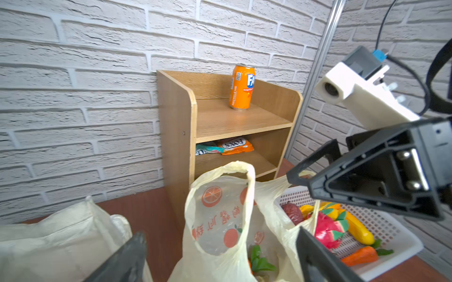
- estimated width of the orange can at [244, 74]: 6.2 cm
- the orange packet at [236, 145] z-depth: 58.5 cm
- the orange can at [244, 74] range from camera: 43.7 cm
